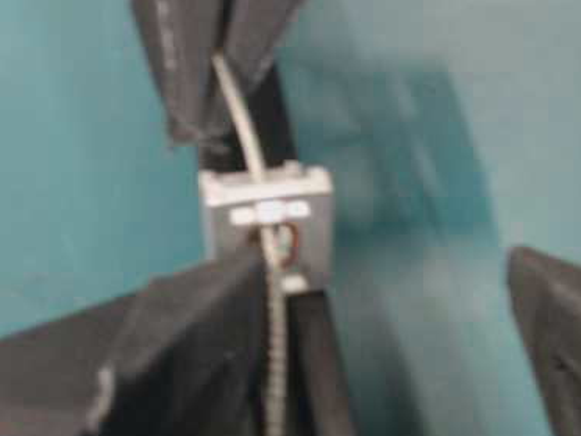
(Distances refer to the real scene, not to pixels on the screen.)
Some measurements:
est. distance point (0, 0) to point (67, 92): 4.1 cm.
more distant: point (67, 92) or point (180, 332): Point (67, 92).
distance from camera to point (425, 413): 19.9 cm.
